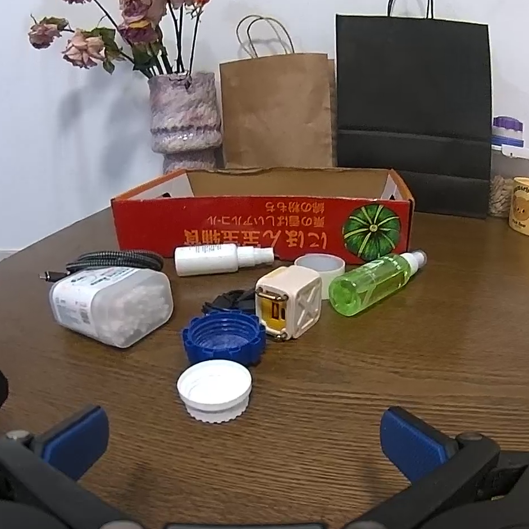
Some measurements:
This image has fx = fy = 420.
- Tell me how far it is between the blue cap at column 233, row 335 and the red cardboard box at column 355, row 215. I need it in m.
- Best guess: 0.20 meters.
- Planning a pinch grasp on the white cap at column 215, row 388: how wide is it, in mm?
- I'd estimate 40 millimeters.
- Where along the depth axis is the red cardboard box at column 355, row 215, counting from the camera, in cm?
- Maybe 39 centimeters.
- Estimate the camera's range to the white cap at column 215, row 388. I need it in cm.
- Approximately 23 centimeters.
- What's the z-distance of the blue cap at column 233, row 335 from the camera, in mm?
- Roughly 276 millimeters.
